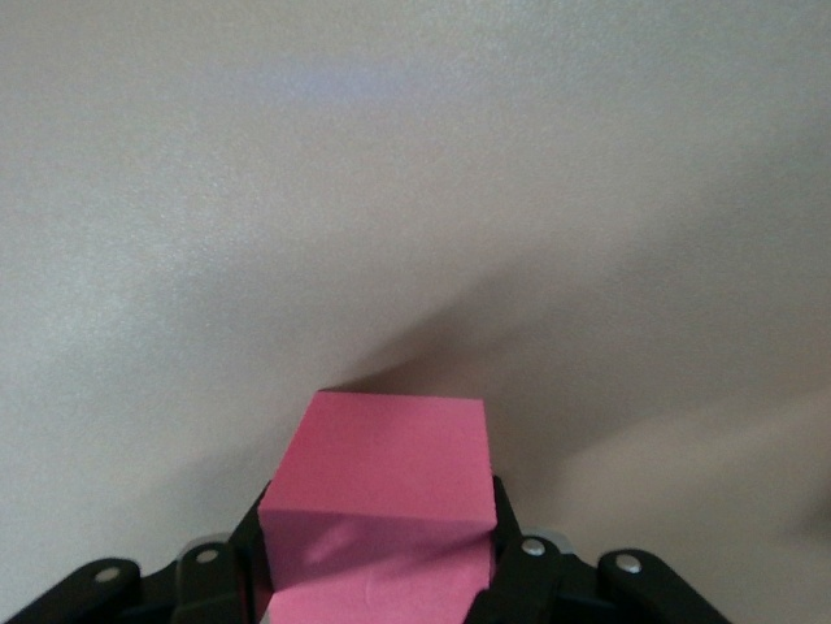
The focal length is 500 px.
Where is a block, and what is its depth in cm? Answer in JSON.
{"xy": [379, 514], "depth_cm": 11.4}
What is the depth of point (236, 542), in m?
0.120
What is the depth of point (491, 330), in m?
0.165
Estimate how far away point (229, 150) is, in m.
0.150
